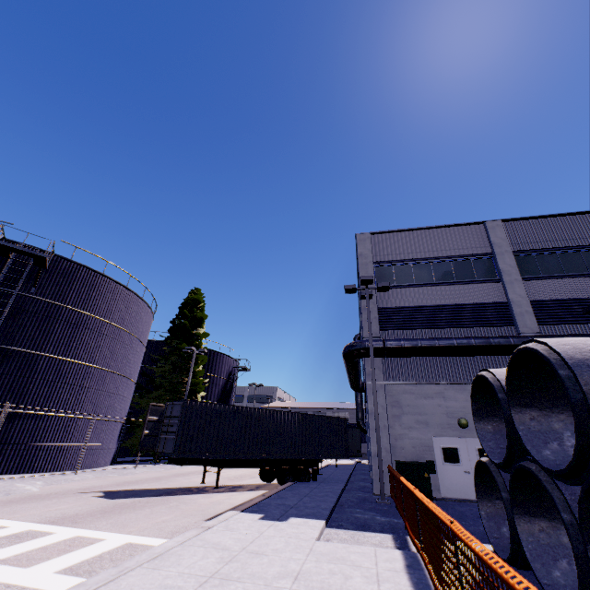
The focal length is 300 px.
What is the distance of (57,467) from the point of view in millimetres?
16891

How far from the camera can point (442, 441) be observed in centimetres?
1431

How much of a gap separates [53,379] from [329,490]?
16.7 metres

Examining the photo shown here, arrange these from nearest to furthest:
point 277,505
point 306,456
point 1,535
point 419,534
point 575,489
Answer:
point 575,489 → point 419,534 → point 1,535 → point 277,505 → point 306,456

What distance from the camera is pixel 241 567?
16.1 ft

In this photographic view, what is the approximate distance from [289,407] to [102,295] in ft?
160

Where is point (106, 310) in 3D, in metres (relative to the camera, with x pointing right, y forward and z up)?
(-13.34, 20.88, -1.08)

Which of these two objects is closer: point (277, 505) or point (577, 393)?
point (577, 393)

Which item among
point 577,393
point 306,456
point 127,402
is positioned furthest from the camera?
point 127,402

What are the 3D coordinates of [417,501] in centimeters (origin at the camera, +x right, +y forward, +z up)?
(233, 563, -395)

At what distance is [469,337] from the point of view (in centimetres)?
1480

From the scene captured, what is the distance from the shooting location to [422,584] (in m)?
4.60

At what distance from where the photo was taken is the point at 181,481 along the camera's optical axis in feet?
53.2

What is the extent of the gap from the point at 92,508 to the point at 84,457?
1167 centimetres

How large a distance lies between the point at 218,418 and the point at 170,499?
146 inches

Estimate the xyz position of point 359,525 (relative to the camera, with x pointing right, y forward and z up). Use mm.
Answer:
(1845, 8375, -6556)

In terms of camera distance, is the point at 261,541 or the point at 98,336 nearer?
the point at 261,541

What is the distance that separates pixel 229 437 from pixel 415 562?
10844 mm

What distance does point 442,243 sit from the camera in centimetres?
1892

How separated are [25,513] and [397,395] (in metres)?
15.0

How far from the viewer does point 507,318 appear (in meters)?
16.1

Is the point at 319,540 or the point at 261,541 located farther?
the point at 319,540

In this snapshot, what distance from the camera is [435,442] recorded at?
1434cm
